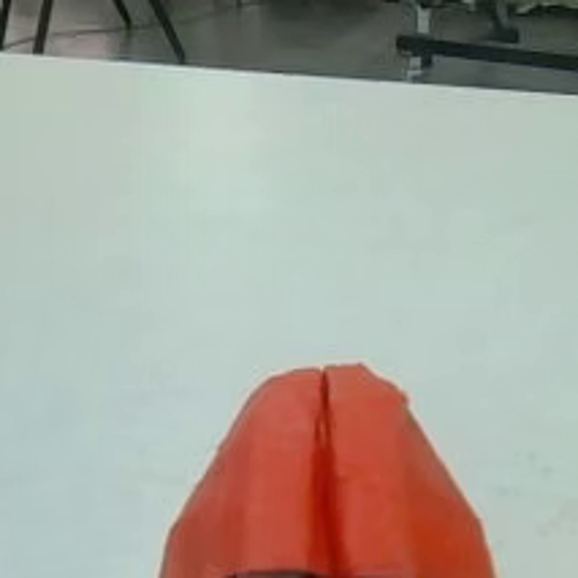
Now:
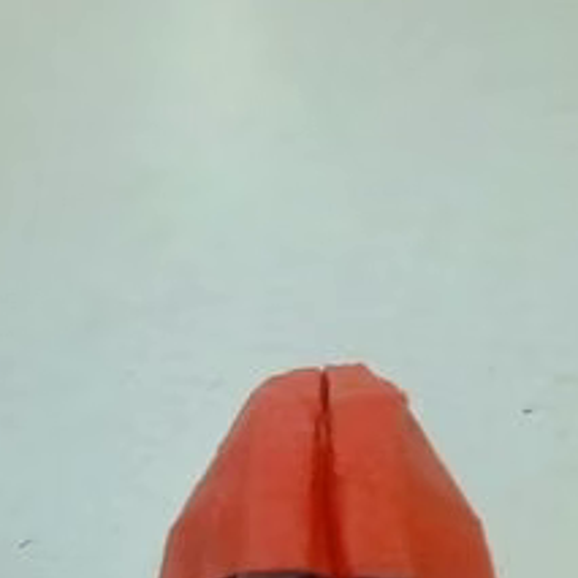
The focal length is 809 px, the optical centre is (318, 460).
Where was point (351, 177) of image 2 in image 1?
[318, 279]
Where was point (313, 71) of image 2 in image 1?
[292, 171]
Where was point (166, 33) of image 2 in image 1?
[157, 126]
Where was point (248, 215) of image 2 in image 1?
[217, 312]
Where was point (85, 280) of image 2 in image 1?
[56, 370]
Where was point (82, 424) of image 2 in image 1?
[39, 516]
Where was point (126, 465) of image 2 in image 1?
[76, 559]
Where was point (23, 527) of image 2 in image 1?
out of view
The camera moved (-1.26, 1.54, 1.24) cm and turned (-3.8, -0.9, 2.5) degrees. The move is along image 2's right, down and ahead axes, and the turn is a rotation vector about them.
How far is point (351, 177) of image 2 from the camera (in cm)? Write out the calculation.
Match in image 1: (318, 279)
Lens distortion: small
Corrected for the turn = (318, 279) rotated by (3.8, 0.9, -2.5) degrees = (322, 222)
Shift in y = 222 − 177 = 45 px
Pixels from centre = 222 − 460 = -238 px
Depth = (focal length × move down − pixels from centre × move ahead) / shift = (809 × 1.54 − (-238) × 1.24) / 45 = (1245.86 − (-295.12)) / 45 = 1540.98 / 45 = 34.2 cm
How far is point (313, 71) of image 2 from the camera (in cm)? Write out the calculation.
Match in image 1: (292, 171)
Lens distortion: small
Corrected for the turn = (292, 171) rotated by (3.8, 0.9, -2.5) degrees = (290, 110)
Shift in y = 110 − 71 = 39 px
Pixels from centre = 110 − 460 = -350 px
Depth = (focal length × move down − pixels from centre × move ahead) / shift = (809 × 1.54 − (-350) × 1.24) / 39 = (1245.86 − (-434)) / 39 = 1679.86 / 39 = 43.1 cm
